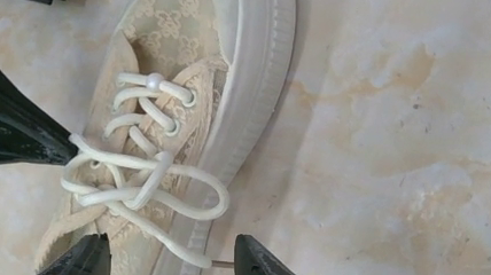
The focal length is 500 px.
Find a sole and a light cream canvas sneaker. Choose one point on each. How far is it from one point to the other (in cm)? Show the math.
Sole: at (267, 6), depth ~ 23.4 cm
Light cream canvas sneaker: at (193, 75), depth ~ 23.5 cm
Difference across the image ~ 4.8 cm
Depth difference = 23.5 - 23.4 = 0.1 cm
Straight-line distance = sqrt(difference across the image**2 + depth difference**2) = sqrt(4.8**2 + 0.1**2) = 4.8 cm
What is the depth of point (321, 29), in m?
0.251
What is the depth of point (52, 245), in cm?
25.3
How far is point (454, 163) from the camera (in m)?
0.212
